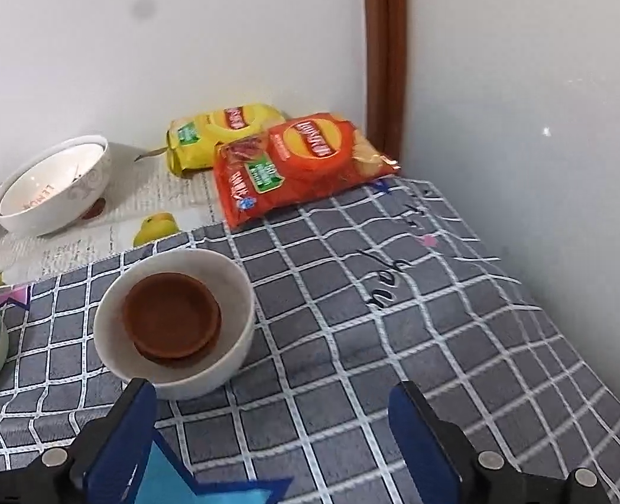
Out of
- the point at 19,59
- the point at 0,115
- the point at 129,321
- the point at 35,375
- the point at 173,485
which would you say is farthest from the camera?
the point at 0,115

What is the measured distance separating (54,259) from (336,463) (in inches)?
14.95

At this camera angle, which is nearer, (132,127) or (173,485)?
(173,485)

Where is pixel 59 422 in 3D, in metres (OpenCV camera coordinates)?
(-0.194, 0.130, 0.211)

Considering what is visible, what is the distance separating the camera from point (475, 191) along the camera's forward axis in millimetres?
483

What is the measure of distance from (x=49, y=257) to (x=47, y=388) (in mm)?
180

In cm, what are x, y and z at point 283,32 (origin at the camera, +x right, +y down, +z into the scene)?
(-3.3, -35.0, 50.4)

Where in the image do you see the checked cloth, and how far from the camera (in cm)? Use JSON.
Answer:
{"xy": [384, 336], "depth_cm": 28.2}

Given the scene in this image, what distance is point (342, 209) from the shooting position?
0.41 meters

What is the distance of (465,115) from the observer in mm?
451

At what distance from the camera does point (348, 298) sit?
0.981ft

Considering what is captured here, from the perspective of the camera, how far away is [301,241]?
367 mm

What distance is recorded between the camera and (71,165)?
1.549 ft

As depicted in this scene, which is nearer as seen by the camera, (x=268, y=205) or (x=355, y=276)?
(x=355, y=276)

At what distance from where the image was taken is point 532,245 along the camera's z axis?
1.296ft

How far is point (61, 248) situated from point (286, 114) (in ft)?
1.37

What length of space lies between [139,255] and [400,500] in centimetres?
33.3

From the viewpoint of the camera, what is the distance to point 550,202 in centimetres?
34.8
